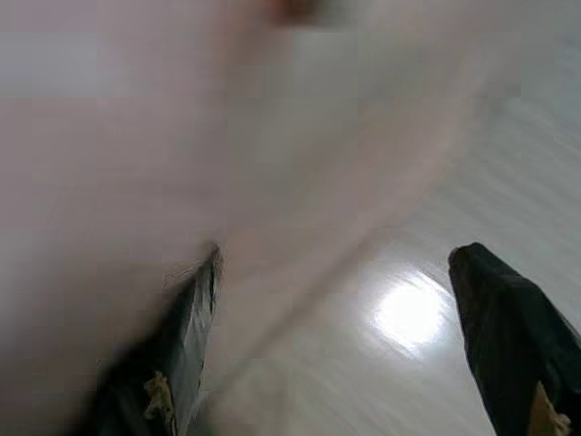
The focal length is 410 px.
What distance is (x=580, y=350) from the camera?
67 mm

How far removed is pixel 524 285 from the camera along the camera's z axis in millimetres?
81

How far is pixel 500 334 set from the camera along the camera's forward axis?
79 millimetres

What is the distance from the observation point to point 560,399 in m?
0.063

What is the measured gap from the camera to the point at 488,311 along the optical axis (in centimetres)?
8.5

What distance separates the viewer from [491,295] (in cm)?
8.3

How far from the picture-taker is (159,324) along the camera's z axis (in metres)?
0.077
